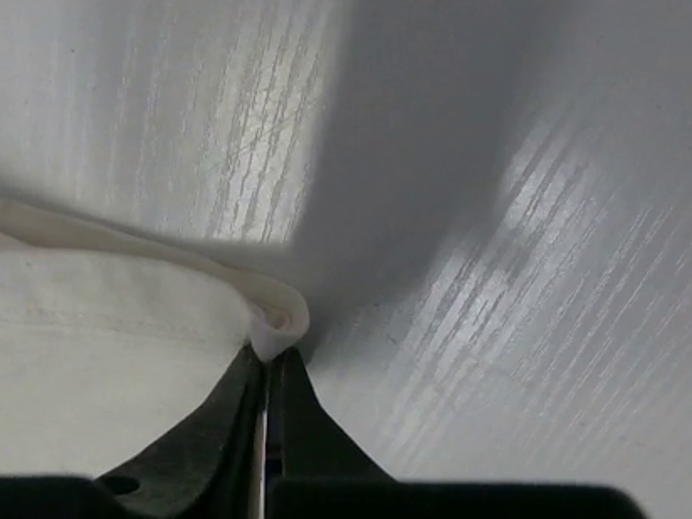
depth margin pixel <472, 467> over pixel <314, 51>: 5.0 cm
measured depth of pixel <504, 24>: 10.4 cm
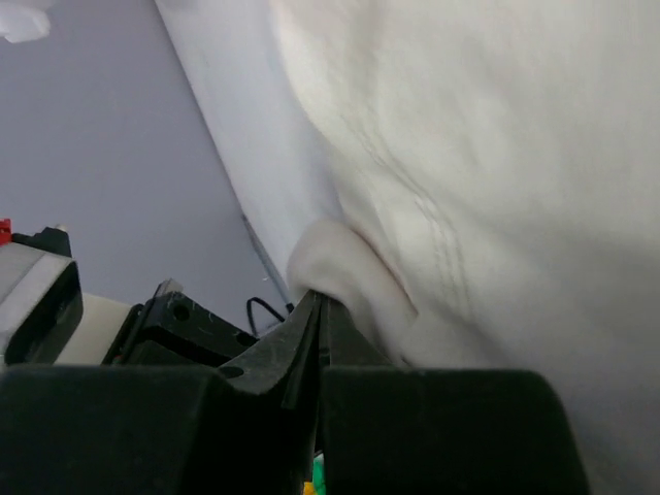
depth margin pixel <92, 33> over pixel <71, 344>: 28.2 cm
measured depth of pixel <215, 234>: 68.2 cm
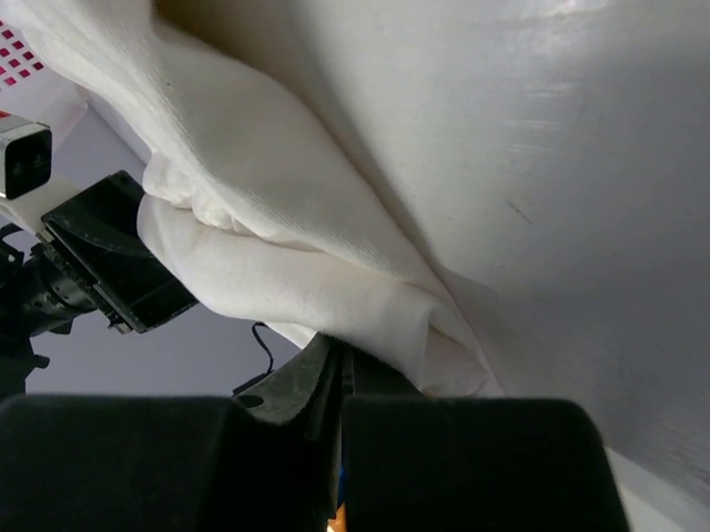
depth margin pixel <374, 274> over pixel <486, 173>: 4.3 cm
measured depth of pixel <11, 122>: 28.4 cm
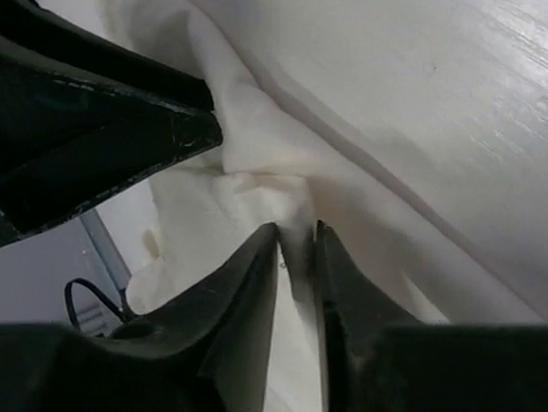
depth margin pixel <170, 207> over pixel <82, 98>: 11.1 cm
measured depth of pixel <329, 190>: 16.3 cm
